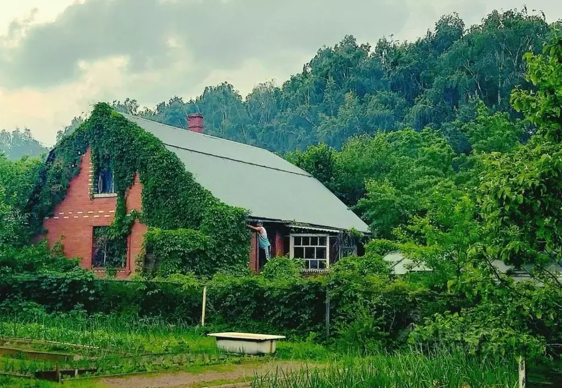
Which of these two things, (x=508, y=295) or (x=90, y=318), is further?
(x=90, y=318)

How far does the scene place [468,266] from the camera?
9.06 meters

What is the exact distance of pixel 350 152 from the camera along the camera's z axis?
132 ft

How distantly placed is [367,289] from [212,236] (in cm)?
979

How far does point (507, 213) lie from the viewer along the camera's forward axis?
8.33 meters

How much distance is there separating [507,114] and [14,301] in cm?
3779

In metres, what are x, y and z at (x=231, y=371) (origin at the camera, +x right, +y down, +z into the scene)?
(-0.92, 3.30, 13.21)

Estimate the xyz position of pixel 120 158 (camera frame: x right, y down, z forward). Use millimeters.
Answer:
(-6415, -1406, 28281)

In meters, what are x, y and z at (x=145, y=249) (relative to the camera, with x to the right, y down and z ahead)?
(-4.93, 2.00, 25.78)

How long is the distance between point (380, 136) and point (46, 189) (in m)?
20.4

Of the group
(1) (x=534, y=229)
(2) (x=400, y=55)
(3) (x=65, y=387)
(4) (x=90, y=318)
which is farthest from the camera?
(2) (x=400, y=55)

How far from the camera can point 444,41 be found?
75.3 meters

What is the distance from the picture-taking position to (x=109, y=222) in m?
28.5

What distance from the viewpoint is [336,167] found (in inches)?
1563

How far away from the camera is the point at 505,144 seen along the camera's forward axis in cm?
4269

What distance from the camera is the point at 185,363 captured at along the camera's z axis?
1346 cm

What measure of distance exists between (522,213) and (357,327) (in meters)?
8.34

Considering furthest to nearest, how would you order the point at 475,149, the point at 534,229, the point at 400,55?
the point at 400,55
the point at 475,149
the point at 534,229

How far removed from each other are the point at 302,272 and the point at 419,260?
11250 mm

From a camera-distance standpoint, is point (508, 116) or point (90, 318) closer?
point (90, 318)

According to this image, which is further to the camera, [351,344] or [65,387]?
[351,344]

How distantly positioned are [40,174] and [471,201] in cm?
2066

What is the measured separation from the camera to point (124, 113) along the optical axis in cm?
3061
